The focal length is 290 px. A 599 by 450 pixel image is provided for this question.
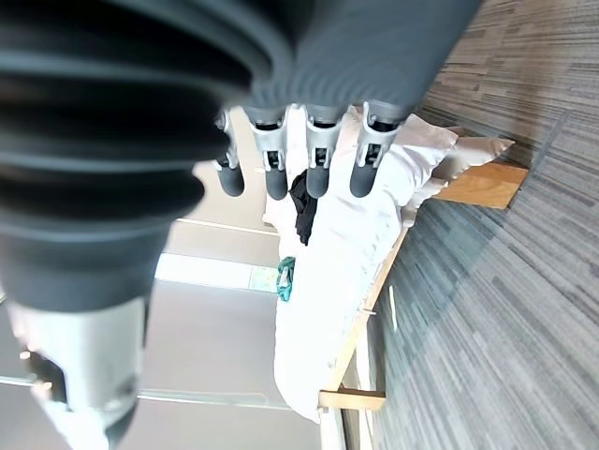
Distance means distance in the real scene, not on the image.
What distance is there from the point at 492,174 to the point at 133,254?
95.0 centimetres

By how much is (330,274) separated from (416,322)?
531 mm

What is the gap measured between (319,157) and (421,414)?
1321 millimetres

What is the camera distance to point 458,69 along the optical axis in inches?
48.69

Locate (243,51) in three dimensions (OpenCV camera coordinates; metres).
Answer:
(-0.009, -0.039, 0.062)

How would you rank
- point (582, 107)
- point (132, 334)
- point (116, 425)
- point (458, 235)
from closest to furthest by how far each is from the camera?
1. point (132, 334)
2. point (116, 425)
3. point (582, 107)
4. point (458, 235)

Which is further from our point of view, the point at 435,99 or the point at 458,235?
the point at 435,99

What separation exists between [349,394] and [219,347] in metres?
1.224

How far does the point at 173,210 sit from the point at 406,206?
0.846 metres

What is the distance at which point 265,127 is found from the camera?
14.1cm

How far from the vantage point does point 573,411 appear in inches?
24.61

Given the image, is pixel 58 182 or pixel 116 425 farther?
pixel 116 425

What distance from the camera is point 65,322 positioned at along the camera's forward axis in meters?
0.069

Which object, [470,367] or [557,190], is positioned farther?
[470,367]

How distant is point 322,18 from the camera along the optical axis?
6.6cm

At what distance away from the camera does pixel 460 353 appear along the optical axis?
3.249 ft

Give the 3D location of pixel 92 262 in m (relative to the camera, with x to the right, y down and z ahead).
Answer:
(-0.042, 0.005, 0.065)

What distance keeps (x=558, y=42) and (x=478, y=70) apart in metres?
0.339

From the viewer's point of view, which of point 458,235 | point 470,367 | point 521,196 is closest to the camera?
point 521,196

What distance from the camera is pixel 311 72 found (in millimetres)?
80

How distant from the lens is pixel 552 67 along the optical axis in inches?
31.22

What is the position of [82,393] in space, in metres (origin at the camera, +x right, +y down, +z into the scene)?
(-0.054, 0.041, 0.078)

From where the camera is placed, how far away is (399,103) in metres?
0.097
